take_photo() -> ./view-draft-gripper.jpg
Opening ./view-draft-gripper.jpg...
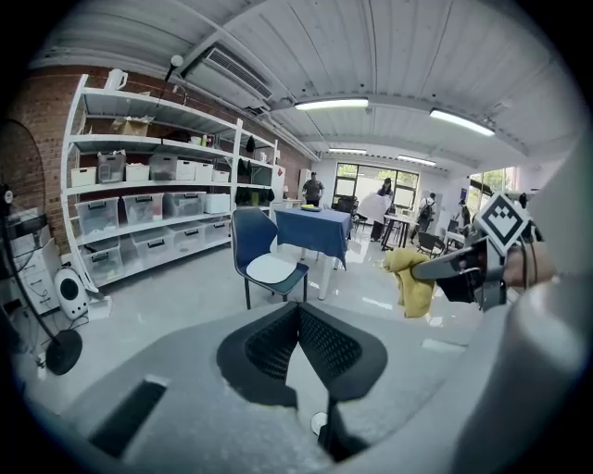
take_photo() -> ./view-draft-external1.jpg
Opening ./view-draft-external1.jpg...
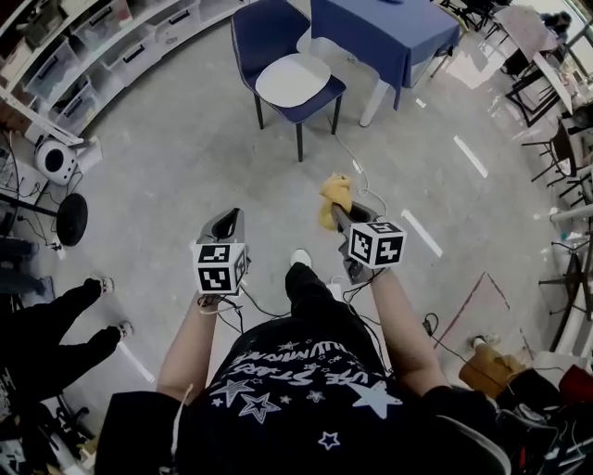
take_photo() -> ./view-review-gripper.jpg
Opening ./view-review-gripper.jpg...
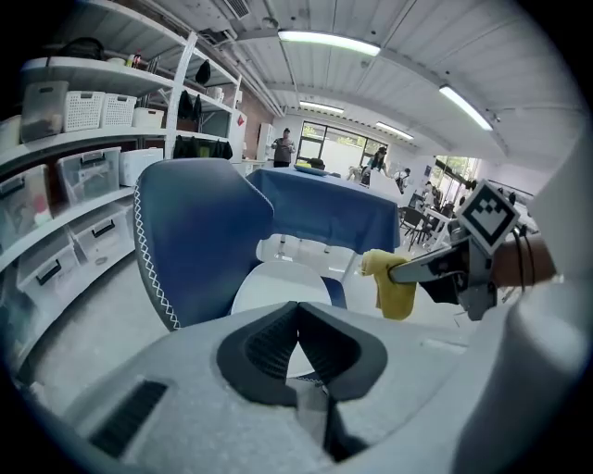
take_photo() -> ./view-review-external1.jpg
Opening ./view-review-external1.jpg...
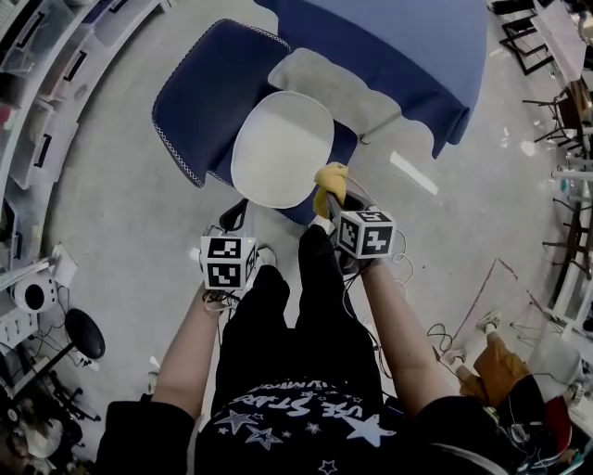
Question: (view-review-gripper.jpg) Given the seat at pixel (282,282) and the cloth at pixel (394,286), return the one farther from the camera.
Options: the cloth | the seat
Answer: the seat

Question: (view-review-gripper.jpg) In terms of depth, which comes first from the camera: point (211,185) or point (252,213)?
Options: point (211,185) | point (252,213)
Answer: point (211,185)

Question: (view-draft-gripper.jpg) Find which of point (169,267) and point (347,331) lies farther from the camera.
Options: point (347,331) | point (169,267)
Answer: point (169,267)

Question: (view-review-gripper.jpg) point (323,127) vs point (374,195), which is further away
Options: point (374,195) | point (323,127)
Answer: point (323,127)

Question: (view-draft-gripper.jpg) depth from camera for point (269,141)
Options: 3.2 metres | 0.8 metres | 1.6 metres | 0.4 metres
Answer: 3.2 metres

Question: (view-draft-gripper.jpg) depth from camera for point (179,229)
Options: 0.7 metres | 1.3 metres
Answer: 1.3 metres

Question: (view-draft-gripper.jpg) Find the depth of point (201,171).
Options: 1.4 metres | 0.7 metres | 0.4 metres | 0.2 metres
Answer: 1.4 metres

